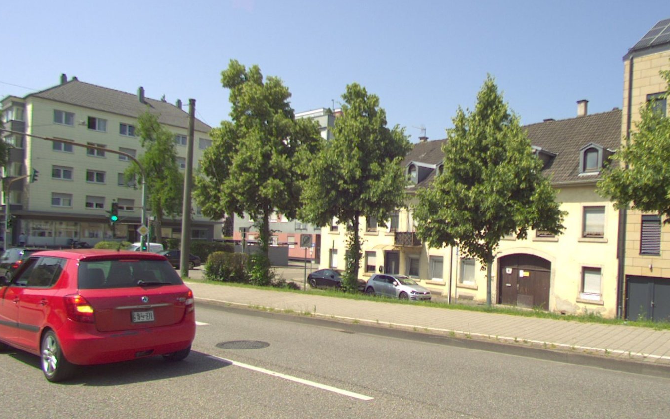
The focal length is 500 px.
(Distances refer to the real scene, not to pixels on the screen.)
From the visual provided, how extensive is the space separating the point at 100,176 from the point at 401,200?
158 feet

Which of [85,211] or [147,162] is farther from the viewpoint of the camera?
[85,211]

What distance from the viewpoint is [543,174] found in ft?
51.8

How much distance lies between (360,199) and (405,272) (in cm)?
1364

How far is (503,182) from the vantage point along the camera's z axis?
14.3m

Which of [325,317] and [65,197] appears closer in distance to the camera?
[325,317]

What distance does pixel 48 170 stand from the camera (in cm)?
5414

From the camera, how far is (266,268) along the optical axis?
2673 centimetres

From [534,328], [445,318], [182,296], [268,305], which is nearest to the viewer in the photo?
[182,296]

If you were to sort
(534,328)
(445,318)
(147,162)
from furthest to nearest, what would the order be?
(147,162)
(445,318)
(534,328)

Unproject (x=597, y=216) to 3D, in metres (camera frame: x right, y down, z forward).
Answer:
(12.66, 0.33, 23.03)

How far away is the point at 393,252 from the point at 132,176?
31.7 meters

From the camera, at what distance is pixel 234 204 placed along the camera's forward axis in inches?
1026

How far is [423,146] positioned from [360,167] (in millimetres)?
20493

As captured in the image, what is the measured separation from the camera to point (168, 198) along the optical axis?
51.3 metres

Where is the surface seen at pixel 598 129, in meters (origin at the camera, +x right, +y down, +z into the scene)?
(14.96, -4.43, 27.45)

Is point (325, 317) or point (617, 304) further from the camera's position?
point (617, 304)

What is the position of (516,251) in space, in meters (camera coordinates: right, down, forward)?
(9.81, 2.23, 25.98)

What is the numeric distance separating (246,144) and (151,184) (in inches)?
1291

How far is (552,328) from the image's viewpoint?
360 inches

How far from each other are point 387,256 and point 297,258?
39525mm

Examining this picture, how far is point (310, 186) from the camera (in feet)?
76.3

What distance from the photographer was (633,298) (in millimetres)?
21684
